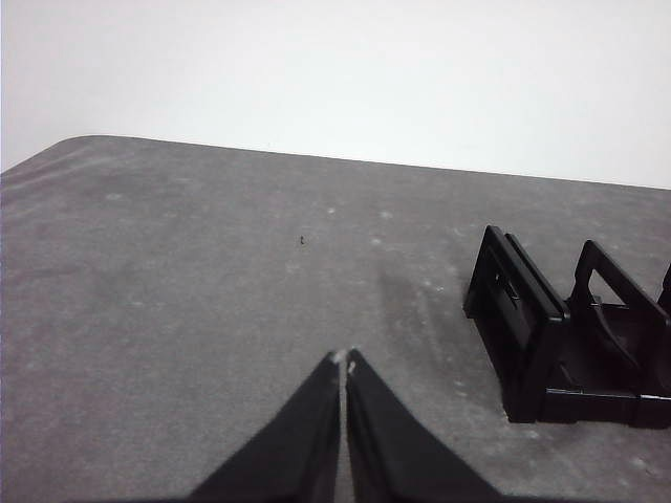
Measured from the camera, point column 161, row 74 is 675 mm away.
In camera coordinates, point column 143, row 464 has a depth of 244 mm.
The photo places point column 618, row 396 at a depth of 296 mm.
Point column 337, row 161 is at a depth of 718 mm.
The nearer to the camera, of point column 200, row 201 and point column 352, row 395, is point column 352, row 395.
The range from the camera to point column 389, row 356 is 337 mm.
